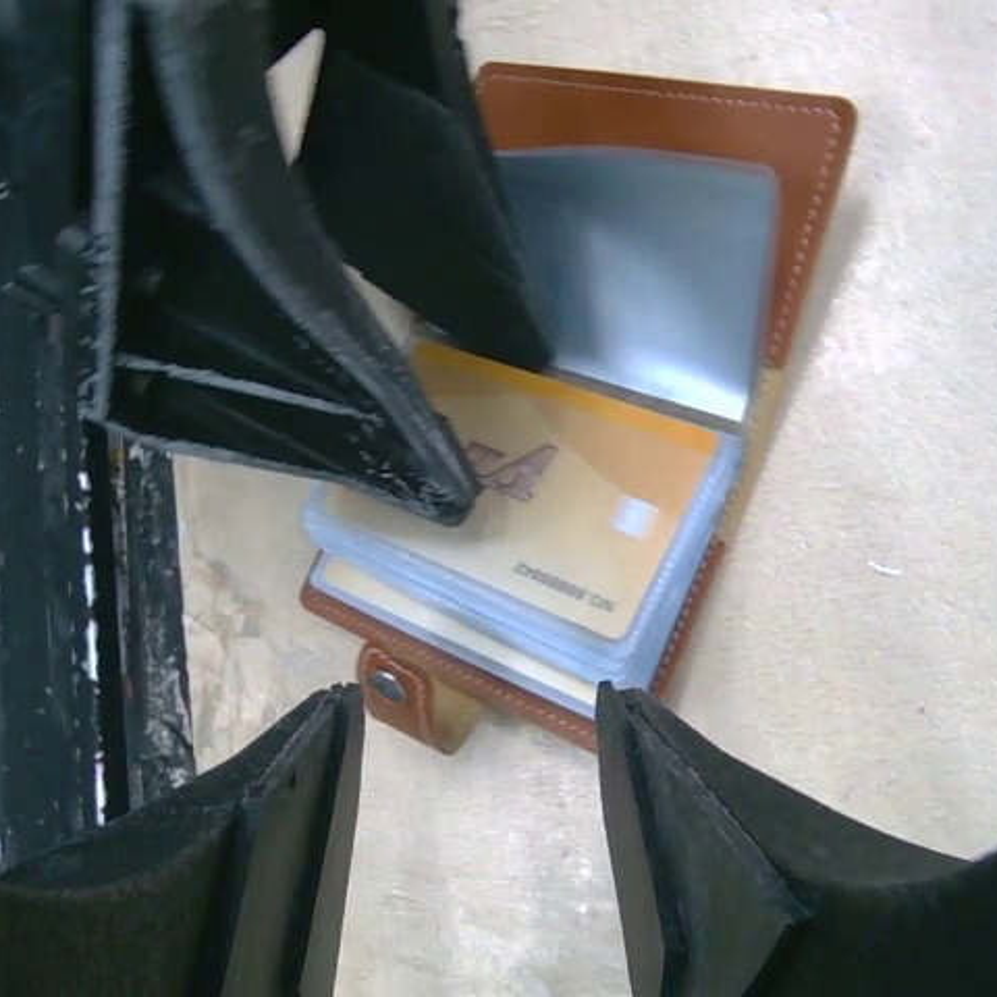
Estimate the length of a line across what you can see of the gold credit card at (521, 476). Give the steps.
Real size ≈ 5.2 cm
Opposite edges: (477, 579), (562, 384)
Size in the image = √((562 − 477)² + (579 − 384)²) = 213 px
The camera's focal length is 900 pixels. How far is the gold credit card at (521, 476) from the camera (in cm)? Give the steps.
Distance = focal length × real size ÷ size in the image = 900 × 5.2 ÷ 213 = 22.0 cm
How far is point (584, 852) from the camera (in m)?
0.225
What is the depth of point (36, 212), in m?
0.161
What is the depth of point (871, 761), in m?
0.201
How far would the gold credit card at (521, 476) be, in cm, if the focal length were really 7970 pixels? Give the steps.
Distance = focal length × real size ÷ size in the image = 7970 × 5.2 ÷ 213 = 194.6 cm
